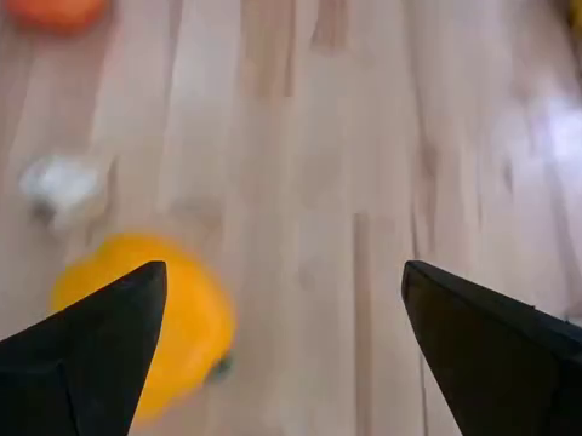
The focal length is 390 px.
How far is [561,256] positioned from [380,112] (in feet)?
0.564

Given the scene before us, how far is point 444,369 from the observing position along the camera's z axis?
0.305 ft

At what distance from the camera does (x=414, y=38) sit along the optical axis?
13.19 inches

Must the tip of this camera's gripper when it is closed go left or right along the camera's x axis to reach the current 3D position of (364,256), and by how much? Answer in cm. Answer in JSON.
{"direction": "right", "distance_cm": 4.6}

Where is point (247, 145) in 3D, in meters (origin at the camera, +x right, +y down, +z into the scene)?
(-0.030, -0.049, 0.269)

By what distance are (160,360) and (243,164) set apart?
0.145 meters

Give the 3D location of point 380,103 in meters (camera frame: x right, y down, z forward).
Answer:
(0.067, -0.087, 0.307)

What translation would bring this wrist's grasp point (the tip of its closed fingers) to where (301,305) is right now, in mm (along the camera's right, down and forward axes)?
(4, 36, 138)

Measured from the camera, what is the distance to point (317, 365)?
0.240 metres

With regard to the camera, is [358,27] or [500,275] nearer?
[500,275]

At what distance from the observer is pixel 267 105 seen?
282 mm

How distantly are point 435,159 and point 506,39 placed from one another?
14.9 centimetres

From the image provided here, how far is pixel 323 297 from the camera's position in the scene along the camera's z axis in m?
0.253

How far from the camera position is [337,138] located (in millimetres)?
289

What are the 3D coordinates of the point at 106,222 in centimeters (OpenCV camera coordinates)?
(-11.2, 0.3, 23.2)

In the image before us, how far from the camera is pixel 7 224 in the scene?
0.216 meters

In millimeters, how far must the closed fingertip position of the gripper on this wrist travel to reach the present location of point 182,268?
84

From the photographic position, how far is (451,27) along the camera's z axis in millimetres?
349

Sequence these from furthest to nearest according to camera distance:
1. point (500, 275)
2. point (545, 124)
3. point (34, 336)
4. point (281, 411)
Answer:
point (545, 124), point (500, 275), point (281, 411), point (34, 336)

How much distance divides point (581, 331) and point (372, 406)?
0.194 metres

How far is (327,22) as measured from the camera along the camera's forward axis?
1.043 feet

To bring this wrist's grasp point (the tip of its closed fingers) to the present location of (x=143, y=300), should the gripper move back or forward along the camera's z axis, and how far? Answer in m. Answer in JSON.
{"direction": "back", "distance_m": 0.023}

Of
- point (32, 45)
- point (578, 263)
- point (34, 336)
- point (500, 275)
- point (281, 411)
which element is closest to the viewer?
point (34, 336)

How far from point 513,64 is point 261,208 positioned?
0.263m

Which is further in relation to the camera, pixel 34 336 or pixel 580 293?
pixel 580 293

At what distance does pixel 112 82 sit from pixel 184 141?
2.53 inches
